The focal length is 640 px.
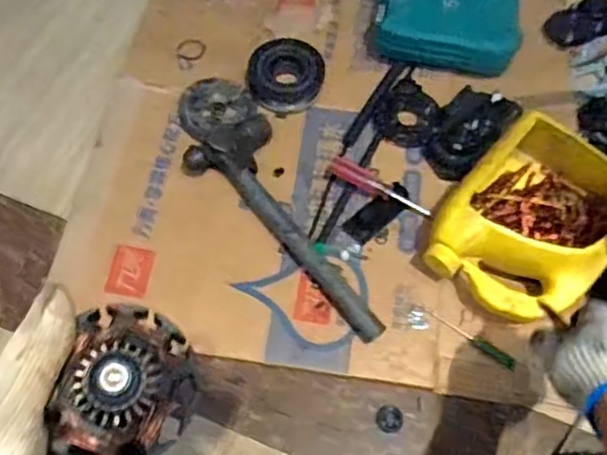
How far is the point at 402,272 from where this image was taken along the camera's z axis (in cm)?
77.2

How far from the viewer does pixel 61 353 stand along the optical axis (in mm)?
296

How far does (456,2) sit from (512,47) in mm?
102

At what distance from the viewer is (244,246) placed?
820mm

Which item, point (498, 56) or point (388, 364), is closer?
point (388, 364)

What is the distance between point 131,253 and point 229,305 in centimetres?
13.4

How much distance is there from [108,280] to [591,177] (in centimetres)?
57.7

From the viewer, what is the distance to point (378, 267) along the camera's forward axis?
2.547ft

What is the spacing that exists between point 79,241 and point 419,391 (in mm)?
435

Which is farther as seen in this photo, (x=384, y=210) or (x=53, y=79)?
(x=53, y=79)

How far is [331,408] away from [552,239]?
0.333m

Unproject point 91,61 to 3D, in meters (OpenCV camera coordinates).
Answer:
(-0.323, -0.252, 0.980)

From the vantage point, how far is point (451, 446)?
27.77 inches

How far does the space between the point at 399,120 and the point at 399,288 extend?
0.812 ft

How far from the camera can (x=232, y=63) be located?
94.2cm

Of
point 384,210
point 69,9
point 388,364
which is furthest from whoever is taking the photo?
point 69,9

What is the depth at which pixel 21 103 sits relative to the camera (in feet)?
3.103

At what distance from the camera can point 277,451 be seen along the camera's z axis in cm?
69.2

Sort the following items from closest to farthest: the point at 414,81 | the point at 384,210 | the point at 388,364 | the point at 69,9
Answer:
the point at 388,364 < the point at 384,210 < the point at 414,81 < the point at 69,9

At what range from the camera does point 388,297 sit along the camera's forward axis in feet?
2.479

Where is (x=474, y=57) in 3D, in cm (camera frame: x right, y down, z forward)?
(24.2, -24.0, 91.0)

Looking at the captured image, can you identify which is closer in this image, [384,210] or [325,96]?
[384,210]

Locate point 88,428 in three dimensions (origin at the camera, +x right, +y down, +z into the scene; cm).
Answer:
(-10.0, 9.3, 29.8)
